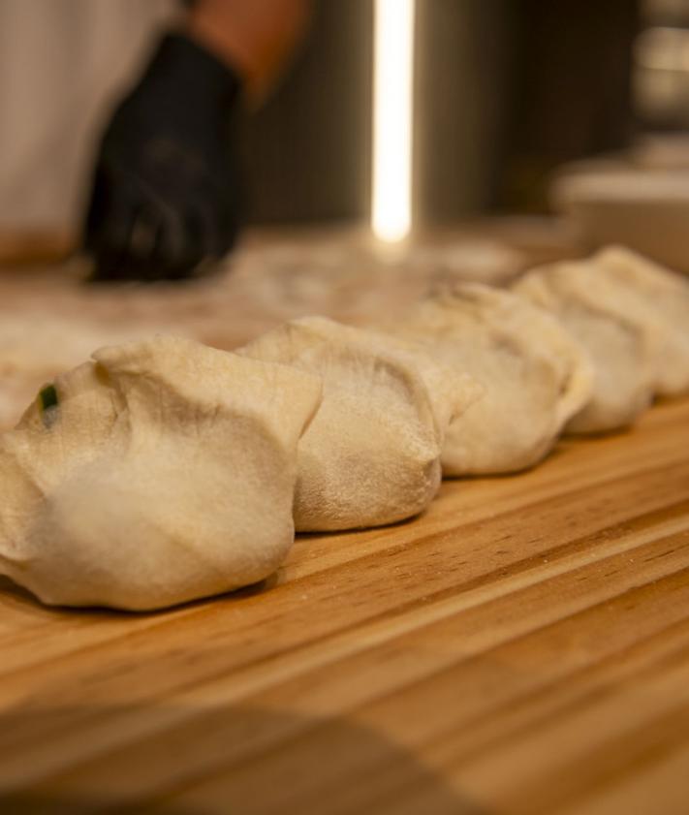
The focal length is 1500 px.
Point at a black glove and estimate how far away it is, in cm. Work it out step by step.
Position in the image: (167, 172)
Edges: (141, 278), (198, 46)
Apparent span = √((198 - 141)² + (278 - 46)²) = 239 px
True span ≈ 15.0 cm
Distance from the camera = focal length × true span / apparent span = 1500 × 15.0 / 239 = 94.1 cm
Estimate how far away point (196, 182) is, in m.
0.944
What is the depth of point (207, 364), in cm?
55.0
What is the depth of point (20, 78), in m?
1.210
